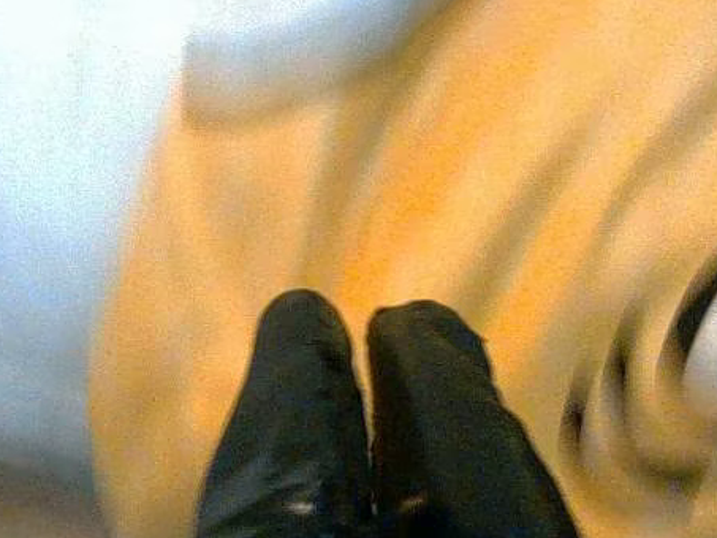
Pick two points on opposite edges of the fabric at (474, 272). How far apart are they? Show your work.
Physical size: about 15.9 cm
Edge pixels: (119, 272), (709, 272)
Size in the image = 709 - 119 = 590 px
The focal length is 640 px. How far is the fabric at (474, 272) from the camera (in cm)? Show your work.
Distance = focal length * physical size / size in the image = 640 * 15.9 / 590 = 17.2 cm
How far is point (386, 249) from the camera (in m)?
0.173
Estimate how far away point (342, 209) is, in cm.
18.0
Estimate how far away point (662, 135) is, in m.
0.167
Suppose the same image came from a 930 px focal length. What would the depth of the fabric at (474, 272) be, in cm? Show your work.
Distance = focal length * physical size / size in the image = 930 * 15.9 / 590 = 25.1 cm
